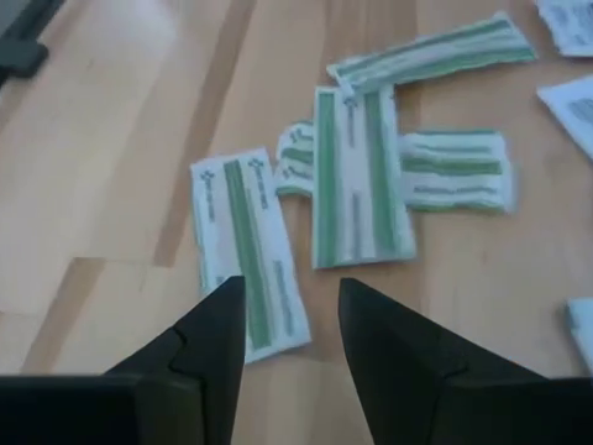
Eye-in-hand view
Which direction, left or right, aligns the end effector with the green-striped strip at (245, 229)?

Looks like left.

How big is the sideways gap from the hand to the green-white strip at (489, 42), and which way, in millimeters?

Roughly 97 millimeters to the right for the green-white strip at (489, 42).

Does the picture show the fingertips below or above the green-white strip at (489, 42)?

In the picture, the fingertips are below the green-white strip at (489, 42).

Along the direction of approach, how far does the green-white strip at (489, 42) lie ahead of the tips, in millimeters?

Estimated 104 millimeters.

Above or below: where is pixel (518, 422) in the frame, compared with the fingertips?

In the frame, pixel (518, 422) is below the fingertips.

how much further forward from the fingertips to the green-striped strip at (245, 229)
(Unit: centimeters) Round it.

5 centimeters or so.

